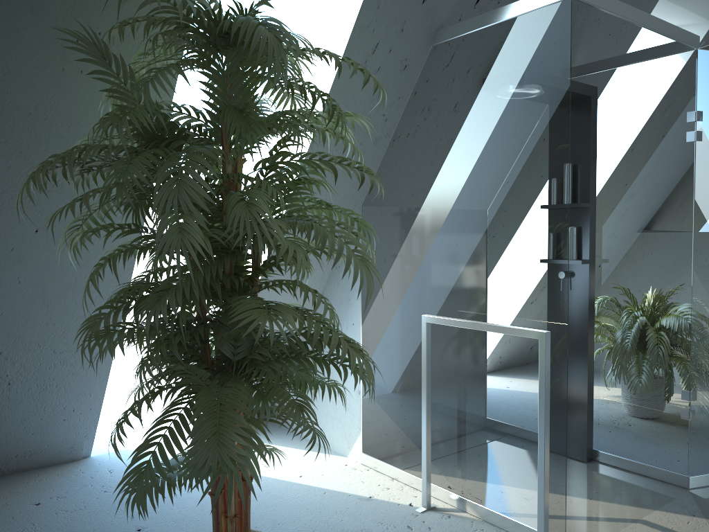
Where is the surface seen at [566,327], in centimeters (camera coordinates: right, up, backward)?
(78, -23, -226)

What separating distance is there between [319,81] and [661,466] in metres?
2.46

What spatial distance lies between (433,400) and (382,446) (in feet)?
1.55

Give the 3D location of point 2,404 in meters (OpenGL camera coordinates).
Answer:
(-1.62, -0.64, -2.82)

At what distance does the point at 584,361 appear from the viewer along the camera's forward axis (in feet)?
10.7

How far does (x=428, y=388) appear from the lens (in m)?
2.68

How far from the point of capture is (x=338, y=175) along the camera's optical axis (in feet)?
9.78

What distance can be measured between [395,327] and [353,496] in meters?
0.81

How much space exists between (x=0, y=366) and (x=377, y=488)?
1.79m

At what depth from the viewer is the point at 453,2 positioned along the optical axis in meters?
2.67

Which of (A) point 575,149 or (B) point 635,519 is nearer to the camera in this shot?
(B) point 635,519

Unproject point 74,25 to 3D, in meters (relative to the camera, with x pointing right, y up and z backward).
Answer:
(-0.90, 0.77, -1.97)

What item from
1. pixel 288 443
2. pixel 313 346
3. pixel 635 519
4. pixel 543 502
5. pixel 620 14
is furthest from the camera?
pixel 288 443

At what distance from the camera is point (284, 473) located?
313 cm

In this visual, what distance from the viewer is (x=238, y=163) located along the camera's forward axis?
6.23ft

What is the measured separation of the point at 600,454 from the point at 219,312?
2428 millimetres

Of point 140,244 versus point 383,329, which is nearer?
point 140,244

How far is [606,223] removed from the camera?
3.19 meters

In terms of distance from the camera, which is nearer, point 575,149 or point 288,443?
point 575,149

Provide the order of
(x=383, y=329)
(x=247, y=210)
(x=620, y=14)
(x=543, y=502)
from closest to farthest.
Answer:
(x=247, y=210) → (x=543, y=502) → (x=620, y=14) → (x=383, y=329)

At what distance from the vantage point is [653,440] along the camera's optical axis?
3.04 metres

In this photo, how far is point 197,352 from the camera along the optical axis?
6.00ft

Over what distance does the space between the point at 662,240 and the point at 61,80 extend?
2681mm
